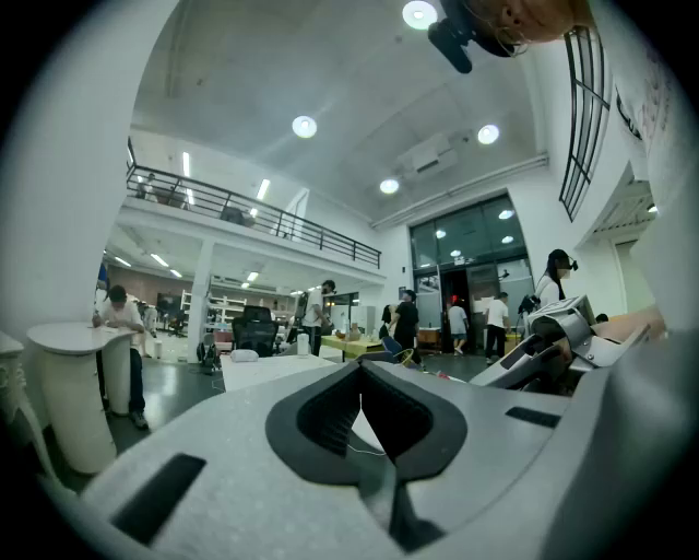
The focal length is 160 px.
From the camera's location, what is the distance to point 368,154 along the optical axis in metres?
4.097

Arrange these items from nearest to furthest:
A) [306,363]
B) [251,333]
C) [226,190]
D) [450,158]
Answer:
[306,363]
[251,333]
[226,190]
[450,158]

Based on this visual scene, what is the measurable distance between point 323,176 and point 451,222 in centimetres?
457.8

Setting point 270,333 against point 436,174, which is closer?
point 270,333

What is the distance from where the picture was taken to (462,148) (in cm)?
337.3

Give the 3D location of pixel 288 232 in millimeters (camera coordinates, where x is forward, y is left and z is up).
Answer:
(4426, 1847, 1376)

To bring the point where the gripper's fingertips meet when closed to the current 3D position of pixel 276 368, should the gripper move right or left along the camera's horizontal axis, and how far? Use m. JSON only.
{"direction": "left", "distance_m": 0.482}

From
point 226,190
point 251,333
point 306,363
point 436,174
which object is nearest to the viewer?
point 306,363

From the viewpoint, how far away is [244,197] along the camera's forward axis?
3324 mm

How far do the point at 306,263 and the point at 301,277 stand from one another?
1.264 metres

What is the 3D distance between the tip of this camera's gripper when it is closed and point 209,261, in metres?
3.835

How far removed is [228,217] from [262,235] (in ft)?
3.198

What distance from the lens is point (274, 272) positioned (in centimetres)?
488.8

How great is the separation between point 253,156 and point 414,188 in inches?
205.81

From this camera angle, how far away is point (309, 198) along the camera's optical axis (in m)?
4.818

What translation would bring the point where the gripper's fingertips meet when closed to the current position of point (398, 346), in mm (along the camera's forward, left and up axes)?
(2196, -645, -915)

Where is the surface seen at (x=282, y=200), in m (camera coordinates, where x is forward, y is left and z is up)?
(6.126, 2.950, 3.306)

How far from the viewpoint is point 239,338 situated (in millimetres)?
1577

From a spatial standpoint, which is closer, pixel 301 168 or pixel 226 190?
pixel 226 190

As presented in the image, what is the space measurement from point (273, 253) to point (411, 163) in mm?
4547

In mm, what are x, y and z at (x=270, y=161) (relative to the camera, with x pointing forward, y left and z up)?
(3838, 2393, 3427)

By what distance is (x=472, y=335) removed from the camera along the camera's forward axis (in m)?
4.054

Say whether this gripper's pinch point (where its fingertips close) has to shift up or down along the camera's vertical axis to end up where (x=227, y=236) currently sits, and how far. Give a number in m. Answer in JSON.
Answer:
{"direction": "up", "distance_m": 0.977}

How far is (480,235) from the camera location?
4.380 meters

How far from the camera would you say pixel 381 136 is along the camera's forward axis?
351.3cm

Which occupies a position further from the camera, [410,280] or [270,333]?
[410,280]

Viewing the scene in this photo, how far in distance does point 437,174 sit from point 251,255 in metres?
5.938
